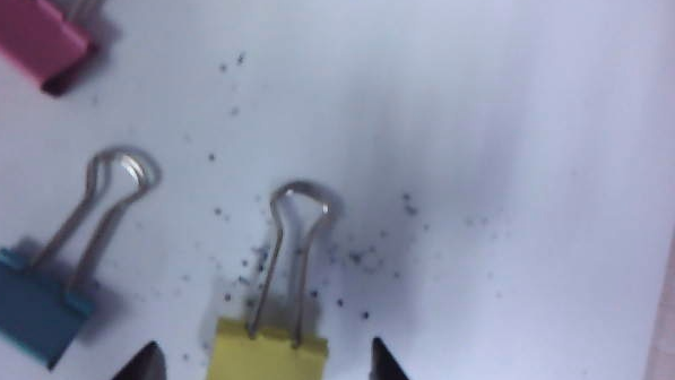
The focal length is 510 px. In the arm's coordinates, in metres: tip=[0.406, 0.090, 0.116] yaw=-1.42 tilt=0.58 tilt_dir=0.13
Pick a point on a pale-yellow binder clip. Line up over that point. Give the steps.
Pale-yellow binder clip: pixel (265, 368)
Where the gripper would land: (282, 304)
Error right in the picture ≈ -0.003 m
Error up in the picture ≈ -0.012 m
Picture right, in the arm's axes = (cos(yaw), sin(yaw)) = (cos(-1.42), sin(-1.42)) = (0.150, -0.989)
Picture up, in the arm's axes = (-sin(yaw), cos(yaw)) = (0.989, 0.150)
Move = error right * picture right + error up * picture up = -0.003 * (0.150, -0.989) + (-0.012) * (0.989, 0.150) = (-0.012, 0.001) m
New position = tip + move = (0.406, 0.090) + (-0.012, 0.001) = (0.394, 0.091) m
Distance to move = sqrt((-0.012)^2 + 0.001^2) = 0.012 m
Lined up already (within 0.02 m)? 0.012 < 0.02, so yes
